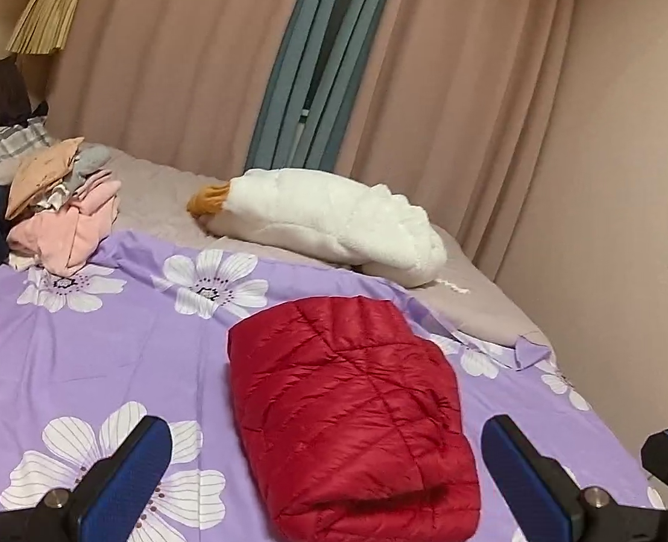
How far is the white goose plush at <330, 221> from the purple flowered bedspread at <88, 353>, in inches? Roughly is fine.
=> The distance from the white goose plush at <330, 221> to the purple flowered bedspread at <88, 353> is 22 inches.
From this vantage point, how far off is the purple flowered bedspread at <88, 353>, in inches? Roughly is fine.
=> The distance between the lens and the purple flowered bedspread at <88, 353> is 17 inches.
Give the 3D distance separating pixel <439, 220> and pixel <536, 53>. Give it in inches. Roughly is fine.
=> The distance of pixel <439, 220> from pixel <536, 53> is about 39 inches.
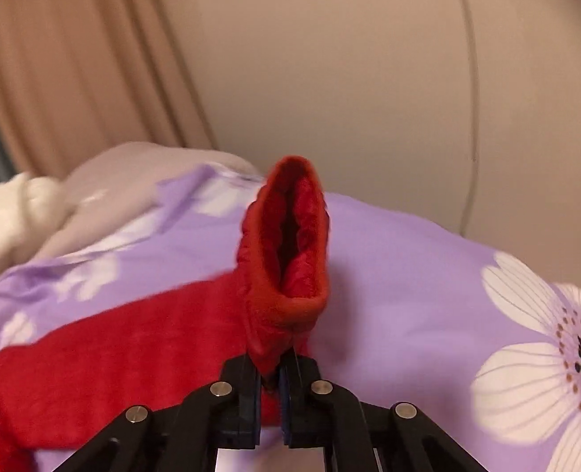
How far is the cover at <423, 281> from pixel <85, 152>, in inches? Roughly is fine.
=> The distance from the cover at <423, 281> to pixel <85, 152> is 53 inches.
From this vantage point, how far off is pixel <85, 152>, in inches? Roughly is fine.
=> The distance between the lens and pixel <85, 152> is 38 inches.
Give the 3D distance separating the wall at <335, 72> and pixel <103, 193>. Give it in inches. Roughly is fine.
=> The distance of the wall at <335, 72> from pixel <103, 193> is about 27 inches.
